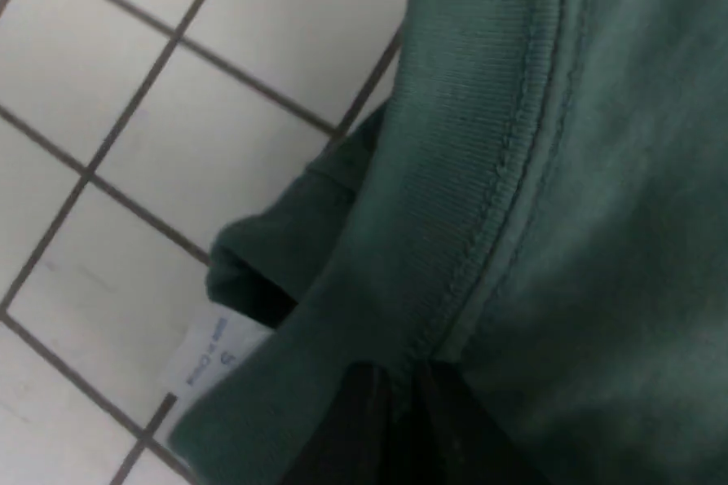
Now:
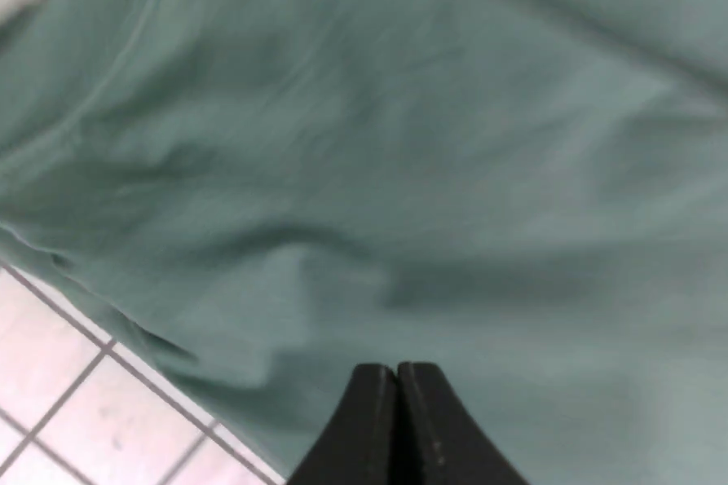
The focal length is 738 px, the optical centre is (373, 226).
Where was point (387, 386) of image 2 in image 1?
on the gripper
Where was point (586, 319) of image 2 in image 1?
out of view
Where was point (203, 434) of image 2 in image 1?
out of view
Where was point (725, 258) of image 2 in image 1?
out of view
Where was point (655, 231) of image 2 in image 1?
out of view
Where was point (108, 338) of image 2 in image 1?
out of view
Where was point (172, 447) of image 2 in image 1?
out of view
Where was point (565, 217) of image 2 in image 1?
out of view
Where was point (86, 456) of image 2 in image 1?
out of view
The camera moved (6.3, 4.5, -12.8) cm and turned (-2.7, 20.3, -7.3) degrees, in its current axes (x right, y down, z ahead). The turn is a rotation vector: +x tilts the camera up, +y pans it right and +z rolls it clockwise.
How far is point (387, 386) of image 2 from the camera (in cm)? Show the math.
Match in image 1: it moves with the camera, so can't triangulate
Depth by eye: about 10.5 cm
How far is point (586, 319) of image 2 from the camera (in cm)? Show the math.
Match in image 1: out of view, so can't triangulate
Depth by eye: about 24.5 cm
